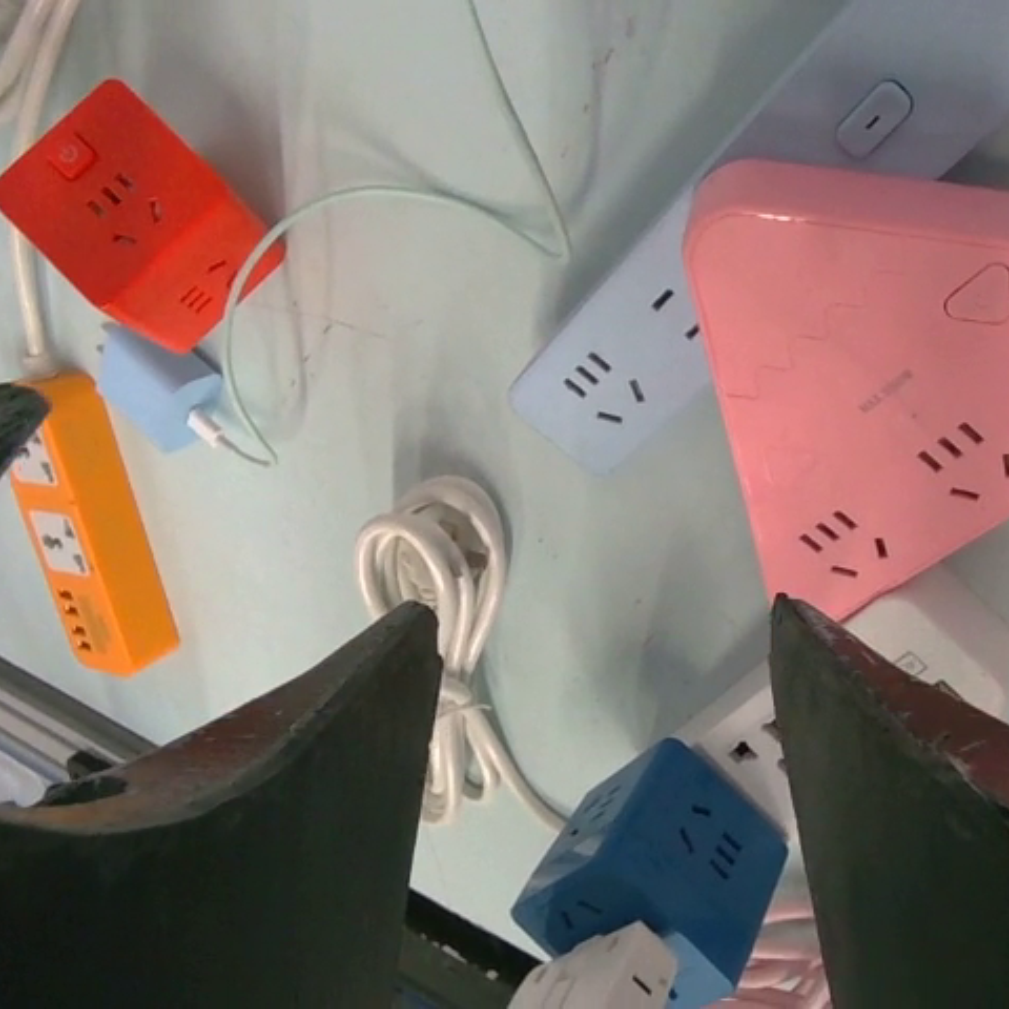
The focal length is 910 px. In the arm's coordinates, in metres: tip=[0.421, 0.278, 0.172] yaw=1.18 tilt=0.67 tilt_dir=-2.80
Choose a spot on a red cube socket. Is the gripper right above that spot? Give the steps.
Red cube socket: at (112, 198)
Spot straight below the gripper: (796, 432)
Error right in the picture ≈ -0.227 m
Error up in the picture ≈ 0.052 m
Picture right, in the arm's axes = (cos(yaw), sin(yaw)) = (cos(1.18), sin(1.18)) = (0.381, 0.925)
Picture up, in the arm's axes = (-sin(yaw), cos(yaw)) = (-0.925, 0.381)
Move = error right · picture right + error up · picture up = -0.227 · (0.381, 0.925) + 0.052 · (-0.925, 0.381) = (-0.135, -0.190) m
Goal = tip + move = (0.421, 0.278) + (-0.135, -0.190) = (0.286, 0.088) m
Distance to move = √((-0.135)² + (-0.190)²) = 0.233 m
Lined up (within 0.02 m)? 0.233 ≥ 0.02, so no
